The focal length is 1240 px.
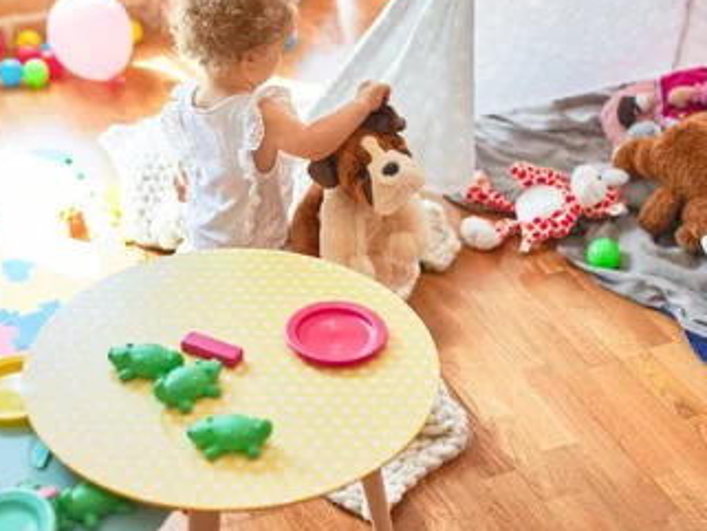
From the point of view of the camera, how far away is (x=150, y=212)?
2572 mm

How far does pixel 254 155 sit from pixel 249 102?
4.3 inches

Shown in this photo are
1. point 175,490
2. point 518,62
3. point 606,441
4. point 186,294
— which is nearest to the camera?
point 175,490

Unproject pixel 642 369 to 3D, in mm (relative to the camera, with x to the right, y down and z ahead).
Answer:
(517, 185, 2257)

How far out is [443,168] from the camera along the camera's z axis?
263 cm

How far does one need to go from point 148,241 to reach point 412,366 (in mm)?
1119

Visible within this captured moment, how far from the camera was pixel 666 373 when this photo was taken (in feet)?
7.37

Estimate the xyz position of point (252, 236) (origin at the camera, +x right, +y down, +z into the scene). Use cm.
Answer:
(-18, -5, 216)

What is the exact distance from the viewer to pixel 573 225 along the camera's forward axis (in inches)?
103

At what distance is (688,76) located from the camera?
283cm

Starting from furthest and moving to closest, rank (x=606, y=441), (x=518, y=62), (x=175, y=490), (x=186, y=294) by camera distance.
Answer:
(x=518, y=62) > (x=606, y=441) > (x=186, y=294) > (x=175, y=490)

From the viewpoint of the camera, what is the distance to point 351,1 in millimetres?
3780

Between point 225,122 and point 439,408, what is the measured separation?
0.60 metres

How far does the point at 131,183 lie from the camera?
8.64ft

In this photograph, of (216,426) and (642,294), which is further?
(642,294)

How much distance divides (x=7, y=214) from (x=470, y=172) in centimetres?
101

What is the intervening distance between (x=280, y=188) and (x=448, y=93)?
1.77 feet

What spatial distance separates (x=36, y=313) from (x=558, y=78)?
4.51ft

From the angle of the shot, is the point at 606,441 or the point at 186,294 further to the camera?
the point at 606,441

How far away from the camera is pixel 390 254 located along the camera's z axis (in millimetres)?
2284

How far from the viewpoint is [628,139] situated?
8.88 ft

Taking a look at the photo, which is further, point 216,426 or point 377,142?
point 377,142

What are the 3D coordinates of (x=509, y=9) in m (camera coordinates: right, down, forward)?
(0.36, -0.58, 2.81)
